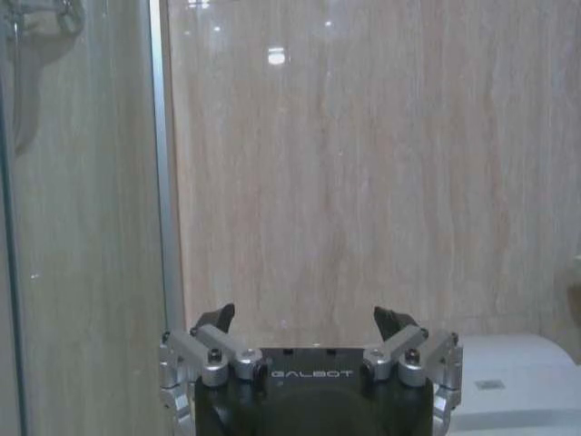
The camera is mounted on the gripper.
From the white tank at pixel 513,382 to point 381,200 it is 36.4 cm.
Measured point to point, point 475,183 and point 92,216 are 90.6 cm apart.
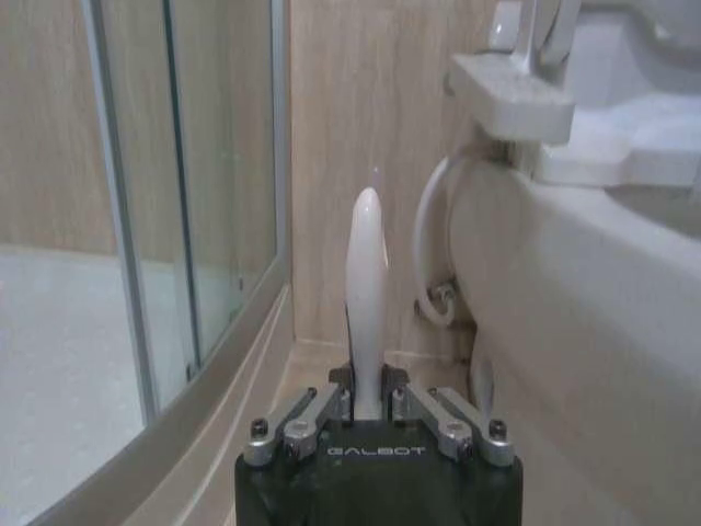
From point 658,270 to point 616,454 it is 14.0 cm.
Measured point to point, point 355,157 and point 229,169 are 24.9 cm apart.
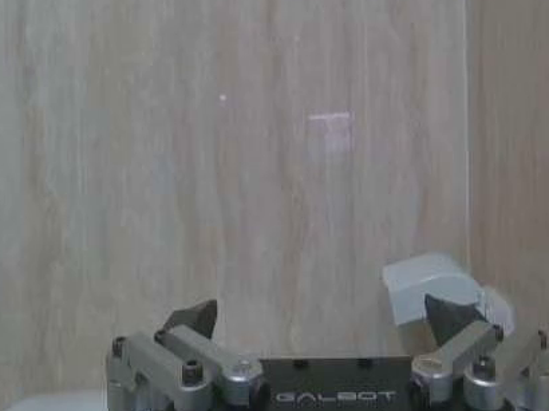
From point 510,64 to point 129,59 it is 56.1 cm.
Measured point to point, point 72,230 and point 447,52 are 62.8 cm apart.
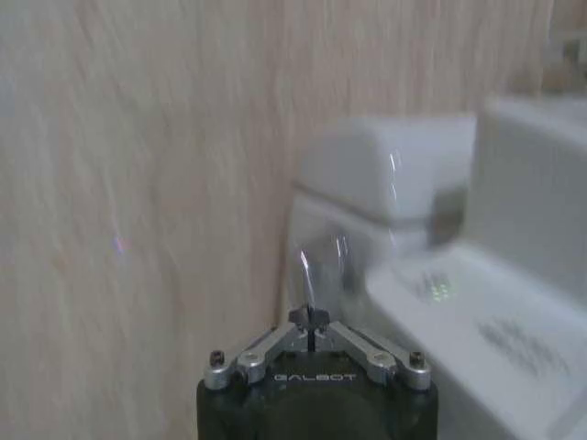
From point 120,405 to the back wall at pixel 137,183 it is 17.8 cm.
Measured point to point, point 570,258 and point 13,217 are 39.2 cm apart.
